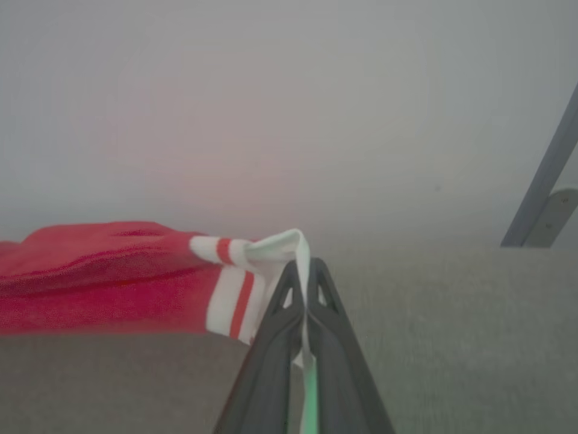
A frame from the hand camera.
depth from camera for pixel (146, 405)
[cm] 20.3 cm
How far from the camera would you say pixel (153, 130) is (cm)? 36.2 cm
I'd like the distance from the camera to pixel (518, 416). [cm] 16.4 cm
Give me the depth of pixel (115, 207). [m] 0.462 m
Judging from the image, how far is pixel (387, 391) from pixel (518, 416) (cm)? 7.5 cm
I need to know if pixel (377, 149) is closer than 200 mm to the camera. no
